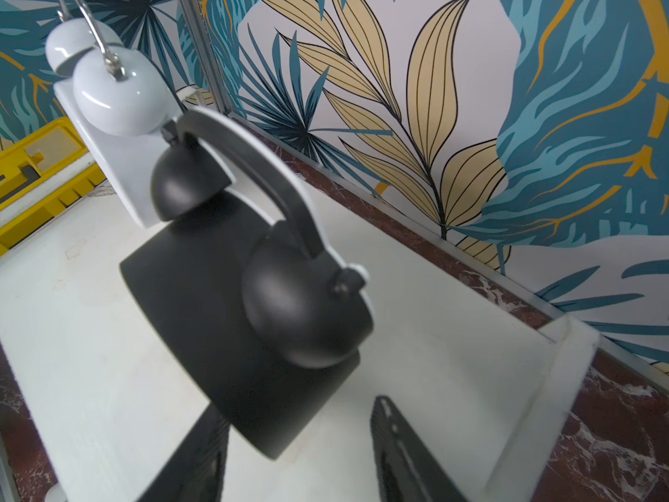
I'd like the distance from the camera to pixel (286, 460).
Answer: 0.131 m
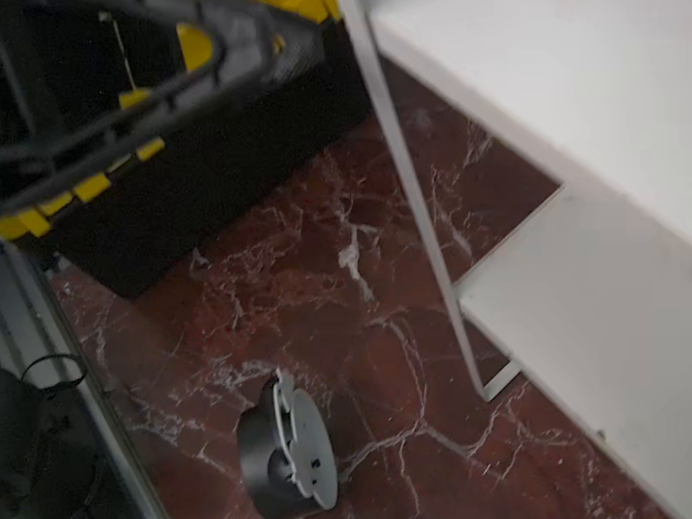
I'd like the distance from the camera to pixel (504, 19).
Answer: 0.167 m
